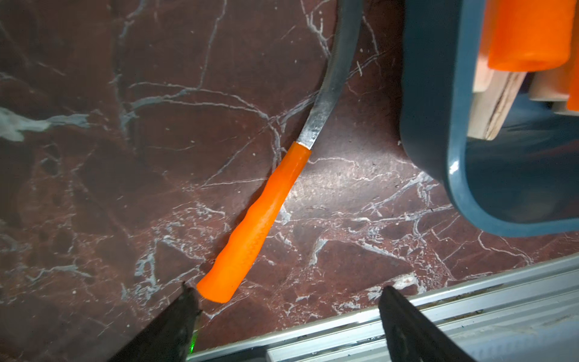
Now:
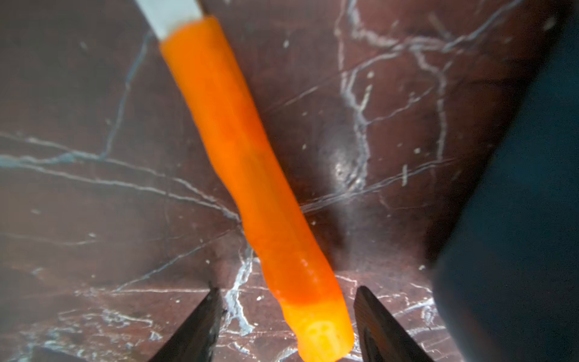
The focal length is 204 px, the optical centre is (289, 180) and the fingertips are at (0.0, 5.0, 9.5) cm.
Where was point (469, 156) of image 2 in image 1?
[395, 47]
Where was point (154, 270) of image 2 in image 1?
[224, 165]
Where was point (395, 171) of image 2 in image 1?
[352, 66]
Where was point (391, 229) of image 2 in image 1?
[364, 111]
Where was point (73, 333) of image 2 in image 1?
[179, 227]
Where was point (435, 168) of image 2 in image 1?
[377, 59]
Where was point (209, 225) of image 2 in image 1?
[252, 125]
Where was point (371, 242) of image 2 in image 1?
[354, 124]
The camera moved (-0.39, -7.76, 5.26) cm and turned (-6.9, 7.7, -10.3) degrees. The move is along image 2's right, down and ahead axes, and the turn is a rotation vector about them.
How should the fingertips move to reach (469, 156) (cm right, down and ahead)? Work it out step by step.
Match in image 1: (395, 47)
Lens distortion: small, but non-square pixels can throw off triangulation
Depth ≈ 8.1 cm
Right of the camera = (x - centre x) · depth / focal length = (469 - 289) · 8.1 / 204 = 7.1 cm
Down from the camera = (y - centre y) · depth / focal length = (156 - 180) · 8.1 / 204 = -1.0 cm
Offset = (right, down, depth) - fingertips = (7.1, -1.0, 8.1) - (0.0, 5.0, 9.5) = (7.1, -6.0, -1.4) cm
Between the fingers? no
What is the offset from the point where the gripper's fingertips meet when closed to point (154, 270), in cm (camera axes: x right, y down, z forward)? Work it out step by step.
Match in image 1: (224, 165)
Lens distortion: small
Without the rotation = (224, 165) rotated by (6.9, -7.7, 10.3) degrees = (197, 124)
Shift in y = 124 - 270 = -146 px
Pixels from centre = 124 - 180 = -56 px
Depth = (focal length · move down - pixels from centre · move ahead) / shift = (204 · (-7.76) - (-56) · 5.26) / (-146) = (-1583.04 - (-294.56)) / (-146) = -1288.48 / (-146) = 8.8 cm
Right of the camera ≈ -5.8 cm
Down from the camera ≈ 3.6 cm
Offset = (right, down, depth) - fingertips = (-5.8, 3.6, 8.8) - (0.0, 5.0, 9.5) = (-5.8, -1.4, -0.7) cm
Between the fingers? no
